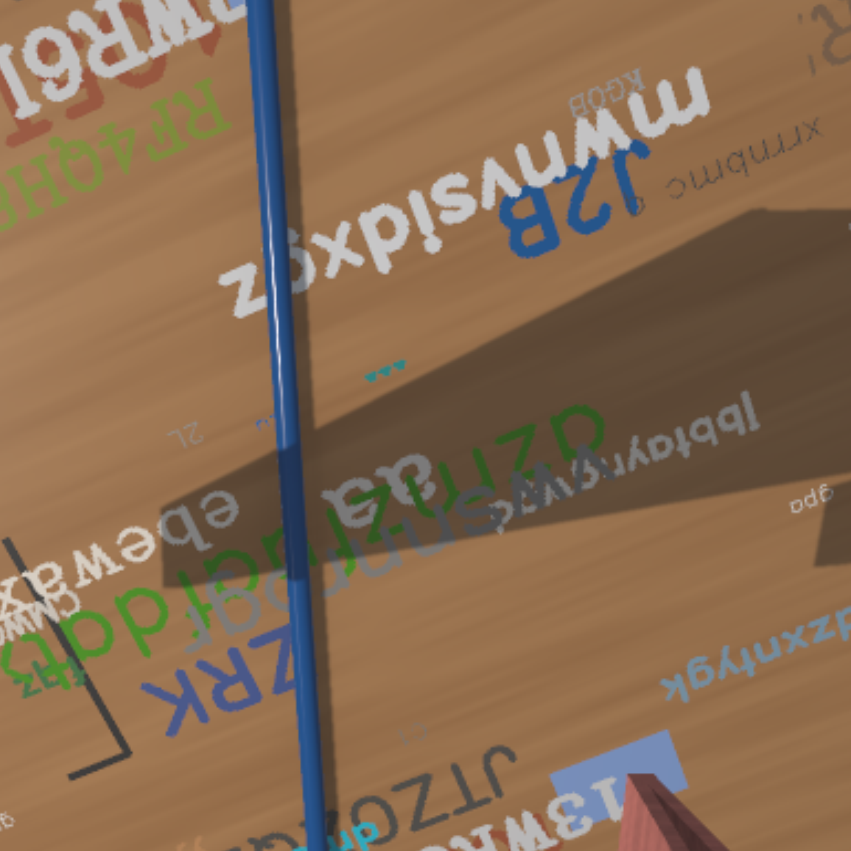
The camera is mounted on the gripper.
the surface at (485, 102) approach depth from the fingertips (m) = 0.06
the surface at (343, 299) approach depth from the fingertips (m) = 0.06
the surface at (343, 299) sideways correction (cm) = right: 2
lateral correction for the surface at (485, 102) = right
